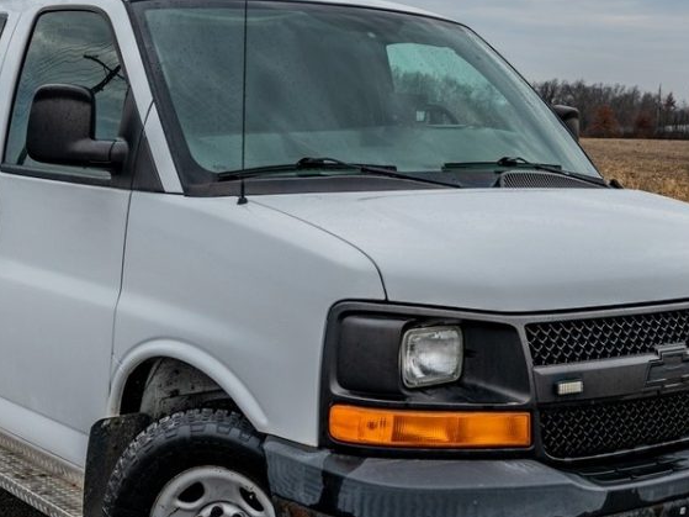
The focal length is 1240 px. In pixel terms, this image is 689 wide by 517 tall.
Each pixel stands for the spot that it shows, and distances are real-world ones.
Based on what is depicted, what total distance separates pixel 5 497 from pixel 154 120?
229 centimetres

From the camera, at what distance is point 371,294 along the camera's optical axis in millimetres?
3251

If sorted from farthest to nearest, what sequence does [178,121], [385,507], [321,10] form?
1. [321,10]
2. [178,121]
3. [385,507]

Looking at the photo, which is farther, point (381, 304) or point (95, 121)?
point (95, 121)

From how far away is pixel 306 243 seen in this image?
3378 millimetres

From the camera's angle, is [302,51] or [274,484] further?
[302,51]

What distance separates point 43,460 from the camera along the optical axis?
4520mm

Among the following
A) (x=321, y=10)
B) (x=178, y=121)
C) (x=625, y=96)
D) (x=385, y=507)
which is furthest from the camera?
(x=625, y=96)

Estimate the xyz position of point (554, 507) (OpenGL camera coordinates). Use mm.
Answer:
(543, -646, -3240)

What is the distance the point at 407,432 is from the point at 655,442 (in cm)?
83

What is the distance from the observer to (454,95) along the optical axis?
4731 mm

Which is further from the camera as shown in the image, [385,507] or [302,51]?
[302,51]

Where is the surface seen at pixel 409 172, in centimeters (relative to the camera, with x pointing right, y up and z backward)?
(22, 29, -420)

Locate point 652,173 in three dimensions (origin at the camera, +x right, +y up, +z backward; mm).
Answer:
(6819, 1879, -27953)

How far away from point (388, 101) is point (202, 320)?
4.00 feet

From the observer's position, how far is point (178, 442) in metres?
3.64

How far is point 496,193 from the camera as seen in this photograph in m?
4.04

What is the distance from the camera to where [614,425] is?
3524 mm

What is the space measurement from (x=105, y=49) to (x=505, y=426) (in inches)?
78.9

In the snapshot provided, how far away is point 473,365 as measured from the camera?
3.33 m

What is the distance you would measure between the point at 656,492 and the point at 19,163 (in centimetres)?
259

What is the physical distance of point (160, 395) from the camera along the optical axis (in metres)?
4.00

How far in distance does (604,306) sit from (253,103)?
1391 millimetres
